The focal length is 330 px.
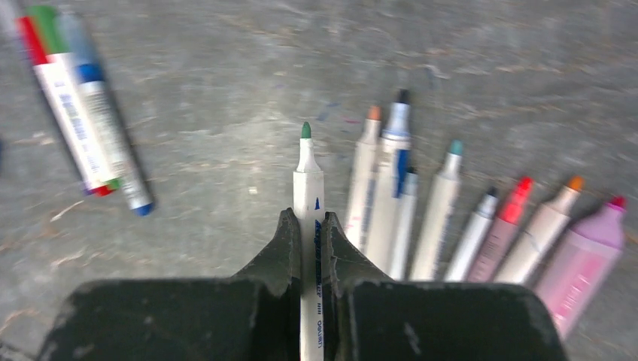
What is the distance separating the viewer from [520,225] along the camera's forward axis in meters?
0.183

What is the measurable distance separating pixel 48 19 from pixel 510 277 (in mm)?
322

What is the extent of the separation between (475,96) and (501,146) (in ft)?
0.101

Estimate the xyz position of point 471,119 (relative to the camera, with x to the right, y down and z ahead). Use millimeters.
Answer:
(83, -33, 175)

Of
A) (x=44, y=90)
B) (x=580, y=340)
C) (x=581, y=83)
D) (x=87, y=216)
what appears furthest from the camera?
(x=87, y=216)

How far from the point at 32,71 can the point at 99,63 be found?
5.5cm

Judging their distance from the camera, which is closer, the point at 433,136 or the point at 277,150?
the point at 433,136

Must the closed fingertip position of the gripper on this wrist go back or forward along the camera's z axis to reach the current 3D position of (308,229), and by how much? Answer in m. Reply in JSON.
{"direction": "back", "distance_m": 0.031}

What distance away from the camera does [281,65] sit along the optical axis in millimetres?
189

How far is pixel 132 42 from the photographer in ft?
0.670

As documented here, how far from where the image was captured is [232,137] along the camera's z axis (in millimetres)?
205

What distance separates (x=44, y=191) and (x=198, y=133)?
143 mm

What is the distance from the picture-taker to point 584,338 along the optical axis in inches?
7.50

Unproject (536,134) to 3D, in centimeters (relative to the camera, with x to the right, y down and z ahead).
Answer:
(11.6, -2.5, 17.1)

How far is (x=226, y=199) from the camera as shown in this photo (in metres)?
0.216

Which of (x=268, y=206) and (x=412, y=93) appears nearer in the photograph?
(x=412, y=93)

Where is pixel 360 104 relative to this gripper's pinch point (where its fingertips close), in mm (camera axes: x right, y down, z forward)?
(26, -61, 35)

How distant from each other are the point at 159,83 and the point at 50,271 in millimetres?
190

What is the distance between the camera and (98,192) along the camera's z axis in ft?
0.740

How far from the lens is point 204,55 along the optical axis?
0.196 meters

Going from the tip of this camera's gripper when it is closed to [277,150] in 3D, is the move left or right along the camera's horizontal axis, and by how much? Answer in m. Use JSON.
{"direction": "left", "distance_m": 0.023}

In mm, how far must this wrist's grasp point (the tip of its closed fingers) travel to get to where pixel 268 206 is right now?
69

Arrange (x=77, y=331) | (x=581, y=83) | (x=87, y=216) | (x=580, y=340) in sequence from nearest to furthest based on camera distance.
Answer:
(x=77, y=331)
(x=581, y=83)
(x=580, y=340)
(x=87, y=216)

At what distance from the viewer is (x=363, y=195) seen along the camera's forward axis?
7.42 inches

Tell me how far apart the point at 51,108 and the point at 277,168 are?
16.7 centimetres

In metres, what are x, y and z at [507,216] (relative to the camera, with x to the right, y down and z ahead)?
(0.103, 0.019, 0.176)

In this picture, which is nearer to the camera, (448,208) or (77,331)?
(77,331)
